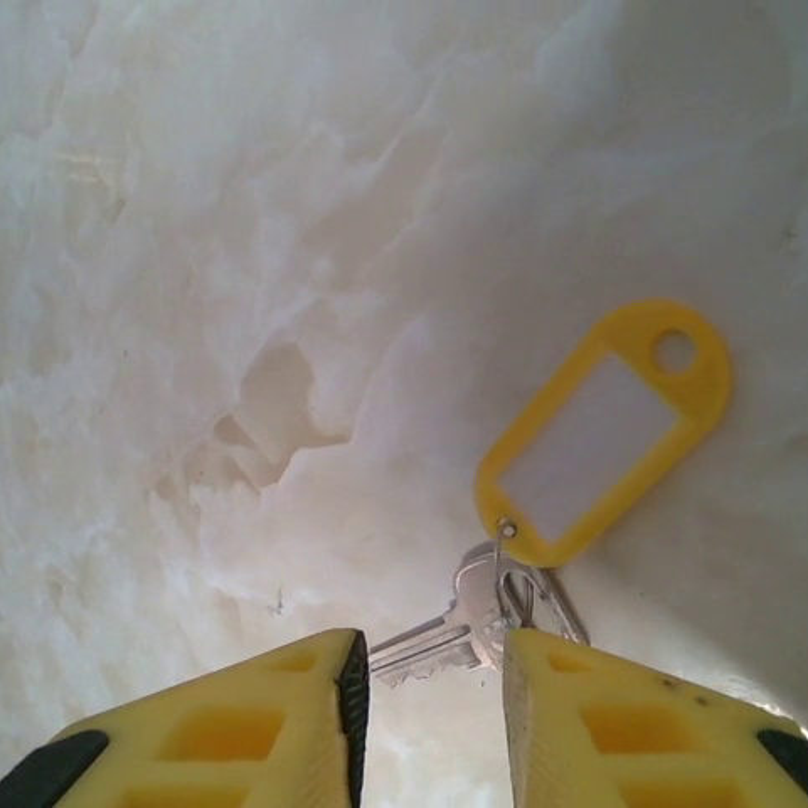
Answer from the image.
When the wrist drifts right in the image from above the key near <462, 628>, is it going away from or toward the oblong yellow tag near <606, 430>? Toward.
Looking from the bottom of the picture upward, is the key near <462, 628> seen later than the oblong yellow tag near <606, 430>? No.
Does moving the oblong yellow tag near <606, 430> leftward, as the camera sees it, eat into the gap between it and the key near <462, 628>? Yes.
